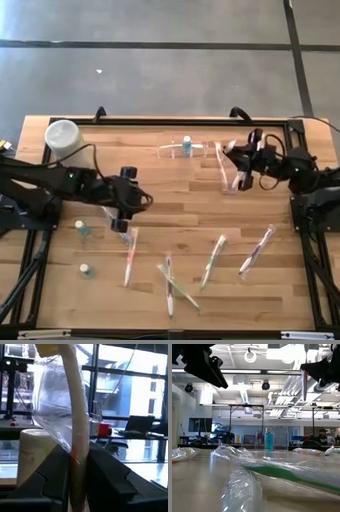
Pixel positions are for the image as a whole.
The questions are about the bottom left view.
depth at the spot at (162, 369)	4.37 meters
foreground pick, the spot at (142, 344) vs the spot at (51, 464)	the spot at (51, 464)
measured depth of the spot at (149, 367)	4.27 meters
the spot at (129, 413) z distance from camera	4.27 meters
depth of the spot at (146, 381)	4.30 meters
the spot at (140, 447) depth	4.29 meters
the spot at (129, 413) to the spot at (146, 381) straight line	0.68 meters
